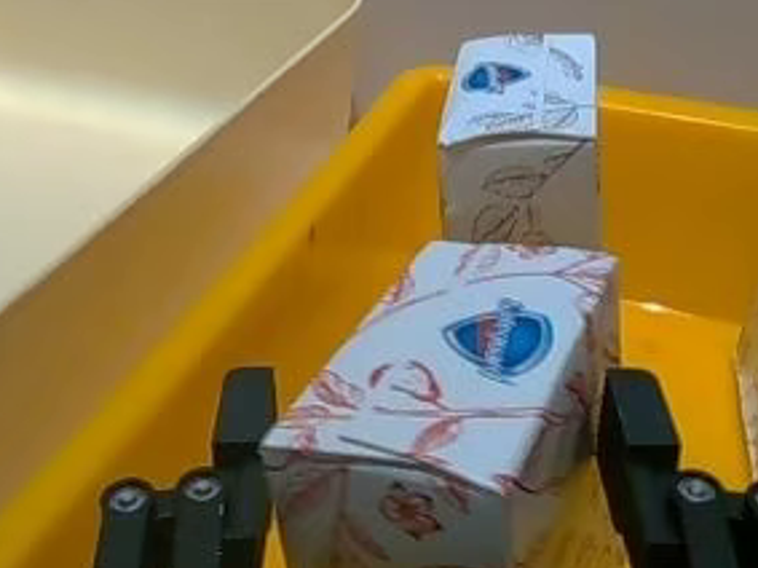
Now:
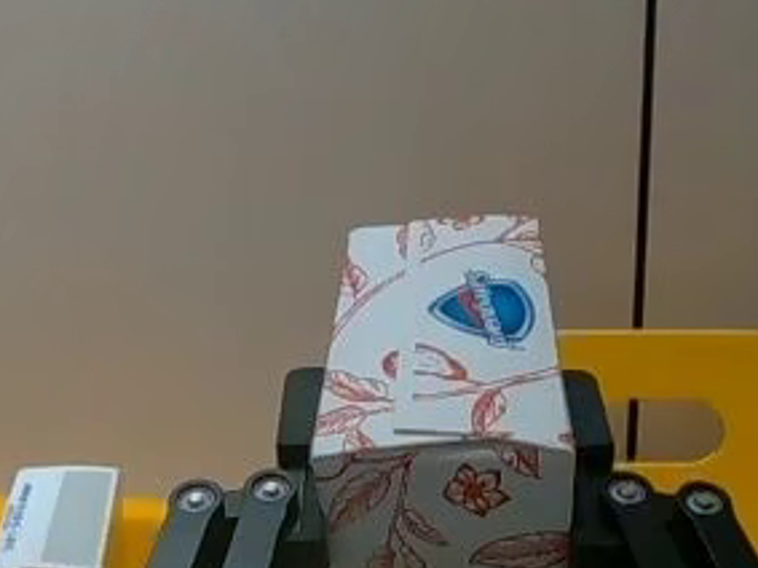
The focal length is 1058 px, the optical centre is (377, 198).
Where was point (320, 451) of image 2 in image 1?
moved
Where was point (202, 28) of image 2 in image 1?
out of view
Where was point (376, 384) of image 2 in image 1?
moved
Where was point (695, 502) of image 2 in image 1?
on the gripper
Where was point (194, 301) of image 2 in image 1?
out of view
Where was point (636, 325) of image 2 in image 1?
out of view
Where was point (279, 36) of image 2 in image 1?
out of view
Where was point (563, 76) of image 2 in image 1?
out of view
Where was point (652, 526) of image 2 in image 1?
on the gripper
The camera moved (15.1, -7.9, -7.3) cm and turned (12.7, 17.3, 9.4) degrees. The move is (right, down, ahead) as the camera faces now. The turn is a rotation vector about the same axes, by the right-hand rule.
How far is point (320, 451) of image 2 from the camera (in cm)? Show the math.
In image 1: it moved, so can't triangulate
Estimated depth ≈ 14.7 cm
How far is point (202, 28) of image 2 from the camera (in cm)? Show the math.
In image 1: out of view, so can't triangulate
Estimated depth ≈ 41.3 cm
